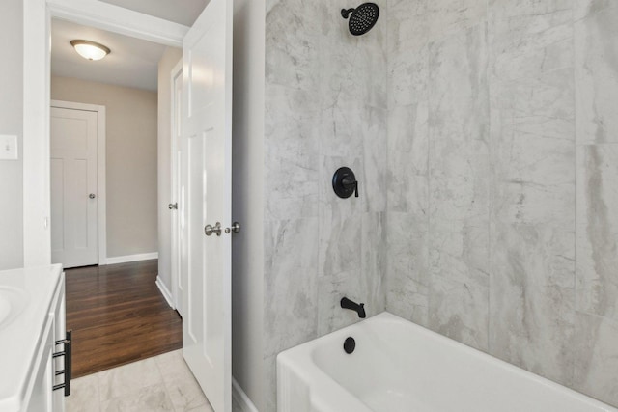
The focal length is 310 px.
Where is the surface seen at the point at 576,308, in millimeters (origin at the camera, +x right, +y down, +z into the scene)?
(969, 370, 1123)

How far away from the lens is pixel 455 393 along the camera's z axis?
139 cm

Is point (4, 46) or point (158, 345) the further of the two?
point (158, 345)

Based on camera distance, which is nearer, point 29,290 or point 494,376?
point 29,290

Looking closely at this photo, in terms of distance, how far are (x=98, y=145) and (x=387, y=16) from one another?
4.09 m

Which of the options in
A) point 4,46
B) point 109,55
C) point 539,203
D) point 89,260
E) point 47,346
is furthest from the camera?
point 89,260

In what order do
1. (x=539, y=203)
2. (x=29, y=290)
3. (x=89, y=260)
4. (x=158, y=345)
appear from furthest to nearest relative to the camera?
(x=89, y=260) → (x=158, y=345) → (x=539, y=203) → (x=29, y=290)

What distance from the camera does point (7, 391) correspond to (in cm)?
47

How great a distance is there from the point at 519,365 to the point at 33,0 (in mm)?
2767

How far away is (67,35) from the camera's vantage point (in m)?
2.85

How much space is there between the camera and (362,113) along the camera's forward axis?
1.70 m

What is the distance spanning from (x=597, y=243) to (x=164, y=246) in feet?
10.8

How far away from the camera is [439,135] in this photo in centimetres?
156

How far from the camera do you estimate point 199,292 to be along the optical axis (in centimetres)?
180

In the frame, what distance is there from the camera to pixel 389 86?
1793 millimetres

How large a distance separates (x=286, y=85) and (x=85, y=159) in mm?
3953

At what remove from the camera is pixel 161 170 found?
3.30 metres

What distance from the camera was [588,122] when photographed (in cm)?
108

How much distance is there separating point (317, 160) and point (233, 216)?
0.56 metres

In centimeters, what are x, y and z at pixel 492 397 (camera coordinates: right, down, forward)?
(76, 79, 128)

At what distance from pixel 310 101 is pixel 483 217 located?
96 centimetres

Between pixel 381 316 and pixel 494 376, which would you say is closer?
pixel 494 376

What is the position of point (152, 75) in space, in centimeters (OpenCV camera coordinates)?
(-197, -163, 389)
